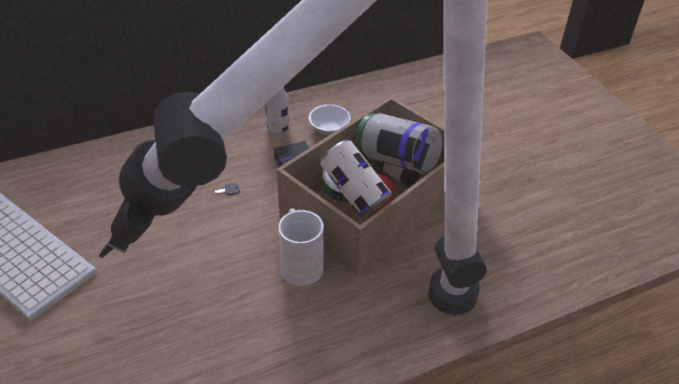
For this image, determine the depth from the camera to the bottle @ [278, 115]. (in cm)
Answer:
143
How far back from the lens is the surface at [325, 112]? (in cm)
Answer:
151
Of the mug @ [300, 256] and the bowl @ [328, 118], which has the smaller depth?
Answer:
mug
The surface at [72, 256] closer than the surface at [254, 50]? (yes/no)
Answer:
no
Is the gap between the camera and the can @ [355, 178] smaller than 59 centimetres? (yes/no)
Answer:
no
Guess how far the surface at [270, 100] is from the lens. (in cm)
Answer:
141
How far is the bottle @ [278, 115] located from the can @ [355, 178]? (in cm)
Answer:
33
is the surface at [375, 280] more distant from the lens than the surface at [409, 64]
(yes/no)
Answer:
no
